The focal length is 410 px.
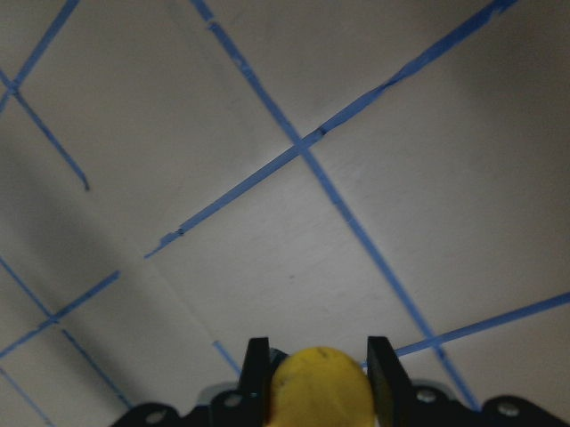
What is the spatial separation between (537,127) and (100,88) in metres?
0.402

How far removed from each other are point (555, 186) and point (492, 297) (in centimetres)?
11.8

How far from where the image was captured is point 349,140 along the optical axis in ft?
1.189

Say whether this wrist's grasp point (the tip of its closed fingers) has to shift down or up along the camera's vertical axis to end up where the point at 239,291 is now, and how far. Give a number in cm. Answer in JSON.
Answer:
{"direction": "down", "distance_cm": 3.4}

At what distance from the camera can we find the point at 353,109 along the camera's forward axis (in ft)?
1.148

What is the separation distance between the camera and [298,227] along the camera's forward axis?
41.5 centimetres

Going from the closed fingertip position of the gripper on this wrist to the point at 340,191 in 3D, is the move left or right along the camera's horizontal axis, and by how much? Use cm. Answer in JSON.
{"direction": "right", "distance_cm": 3.6}

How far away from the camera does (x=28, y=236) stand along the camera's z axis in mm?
553

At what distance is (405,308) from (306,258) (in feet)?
0.366

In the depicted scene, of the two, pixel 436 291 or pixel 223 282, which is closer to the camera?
pixel 436 291

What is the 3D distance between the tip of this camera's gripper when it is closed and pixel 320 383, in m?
0.031

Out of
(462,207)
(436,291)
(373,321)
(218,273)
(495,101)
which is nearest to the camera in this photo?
(495,101)

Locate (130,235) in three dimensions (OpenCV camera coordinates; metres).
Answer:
(-0.191, 0.030, 0.493)

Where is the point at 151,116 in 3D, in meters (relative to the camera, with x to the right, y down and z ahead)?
(-0.139, -0.095, 0.414)

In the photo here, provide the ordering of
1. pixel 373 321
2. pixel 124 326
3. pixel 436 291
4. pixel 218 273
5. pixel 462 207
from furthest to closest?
pixel 124 326 → pixel 218 273 → pixel 373 321 → pixel 436 291 → pixel 462 207

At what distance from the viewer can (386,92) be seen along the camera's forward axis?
1.101 ft

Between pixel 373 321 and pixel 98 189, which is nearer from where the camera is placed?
pixel 373 321

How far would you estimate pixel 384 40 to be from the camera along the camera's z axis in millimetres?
320

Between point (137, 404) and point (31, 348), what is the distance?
203 mm

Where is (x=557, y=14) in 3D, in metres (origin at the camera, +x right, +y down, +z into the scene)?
(0.183, -0.134, 0.279)

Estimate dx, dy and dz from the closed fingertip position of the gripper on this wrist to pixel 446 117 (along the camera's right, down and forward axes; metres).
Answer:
(0.114, -0.134, 0.170)

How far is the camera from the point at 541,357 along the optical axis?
392 millimetres

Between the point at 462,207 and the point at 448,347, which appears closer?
the point at 462,207

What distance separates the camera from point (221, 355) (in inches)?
20.95

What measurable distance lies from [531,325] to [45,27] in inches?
21.77

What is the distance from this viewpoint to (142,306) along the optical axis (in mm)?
540

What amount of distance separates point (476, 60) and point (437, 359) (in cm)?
29.7
